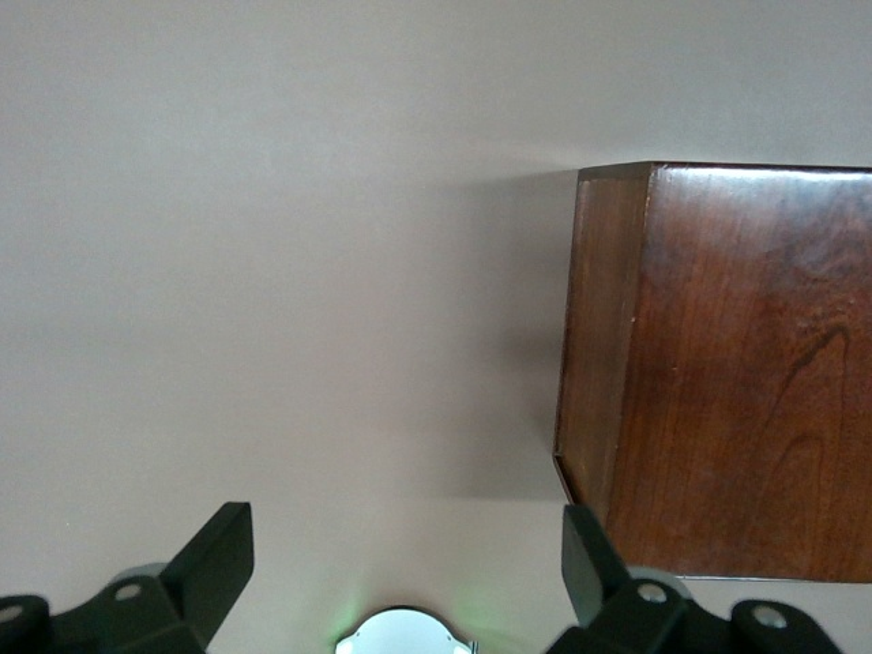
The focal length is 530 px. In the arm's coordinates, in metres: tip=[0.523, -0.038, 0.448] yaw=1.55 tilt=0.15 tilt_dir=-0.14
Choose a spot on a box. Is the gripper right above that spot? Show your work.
Box: pixel (736, 368)
Spot straight below the gripper: (437, 295)
Error right in the image ~ 0.234 m
Error up in the image ~ -0.024 m
Image right, in the arm's axes = (cos(yaw), sin(yaw)) = (cos(1.55), sin(1.55)) = (0.021, 1.000)
Image up, in the arm's axes = (-sin(yaw), cos(yaw)) = (-1.000, 0.021)
Move = error right * image right + error up * image up = 0.234 * (0.021, 1.000) + (-0.024) * (-1.000, 0.021) = (0.029, 0.233) m
Target = tip + move = (0.523, -0.038) + (0.029, 0.233) = (0.552, 0.195) m
Distance to move = sqrt(0.029**2 + 0.233**2) = 0.235 m
Lined up (within 0.02 m)? 0.235 >= 0.02, so no
